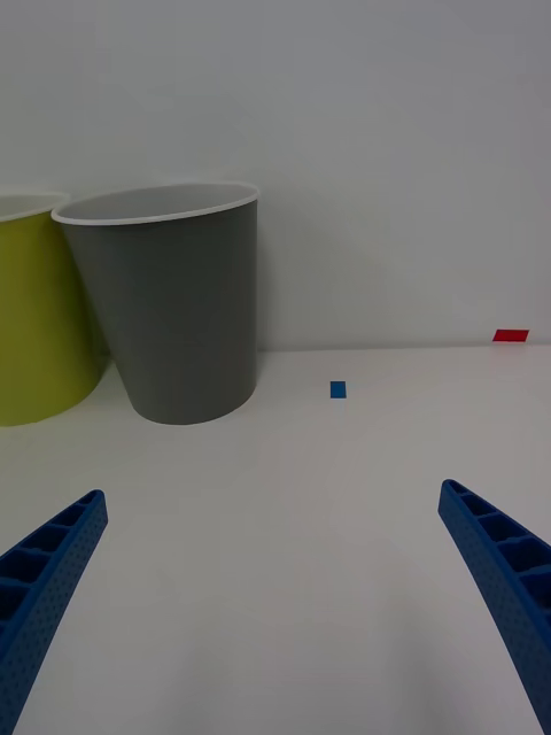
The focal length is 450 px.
Between the surface at column 515, row 131 and the surface at column 217, row 543, the distance is 522 mm.
Between the surface at column 192, row 183 and the surface at column 185, row 2, the distance is 170 mm.
Between the surface at column 270, row 668 and the surface at column 255, row 130, the distance is 509 mm.
Weighing the surface at column 270, row 668 against the surface at column 397, row 482 for camera distance, the nearer is the surface at column 270, row 668.
Looking at the surface at column 217, row 543 and the surface at column 192, row 183, the one further back is the surface at column 192, row 183.
